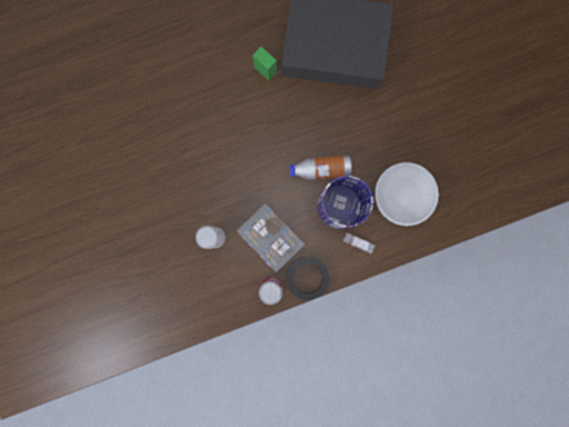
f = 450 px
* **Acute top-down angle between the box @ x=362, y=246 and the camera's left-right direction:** 24 deg
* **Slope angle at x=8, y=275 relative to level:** 0 deg
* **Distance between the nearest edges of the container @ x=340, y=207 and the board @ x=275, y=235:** 7.5 cm
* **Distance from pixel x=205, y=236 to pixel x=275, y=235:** 19.9 cm
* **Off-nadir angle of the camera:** 4 deg
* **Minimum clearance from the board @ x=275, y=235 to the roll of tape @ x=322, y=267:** 1.1 cm
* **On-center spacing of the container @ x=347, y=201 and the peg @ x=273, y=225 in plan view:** 17.8 cm
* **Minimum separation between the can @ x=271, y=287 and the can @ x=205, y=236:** 14.0 cm
